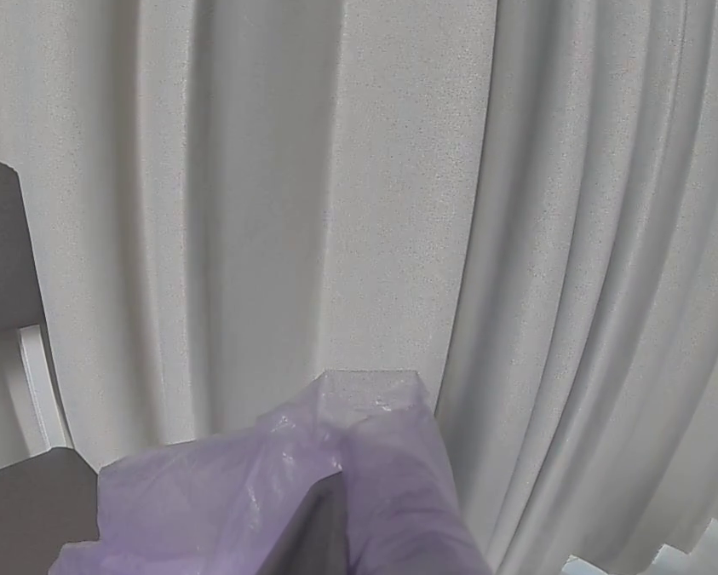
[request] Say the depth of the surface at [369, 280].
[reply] The surface at [369, 280] sits about 41.7 cm away.
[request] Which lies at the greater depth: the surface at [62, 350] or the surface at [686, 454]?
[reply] The surface at [686, 454] lies farther out.
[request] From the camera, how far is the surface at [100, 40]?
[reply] About 32.8 cm from the camera.
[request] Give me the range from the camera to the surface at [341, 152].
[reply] I'd say 39.5 cm.
